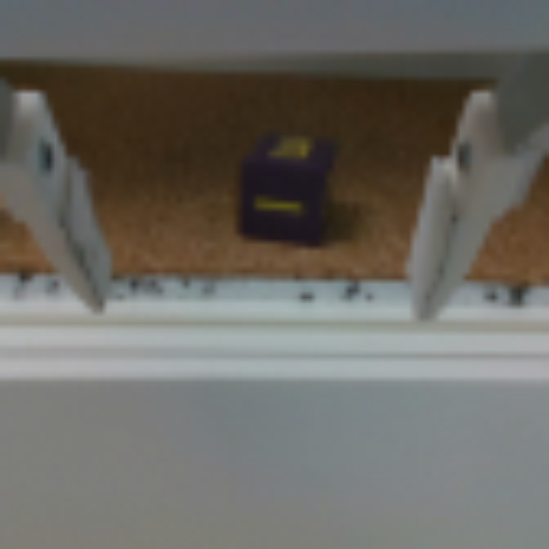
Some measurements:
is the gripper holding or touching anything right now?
No, nothing between the fingers is being held.

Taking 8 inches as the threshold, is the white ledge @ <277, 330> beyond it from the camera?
Yes.

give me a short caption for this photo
An open two-fingered gripper faces a small dark purple cube with yellow markings on a brown speckled surface.

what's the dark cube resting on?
The dark cube is sitting on a brown, cork-like surface.

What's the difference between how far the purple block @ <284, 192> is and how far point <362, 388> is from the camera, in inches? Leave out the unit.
1.8

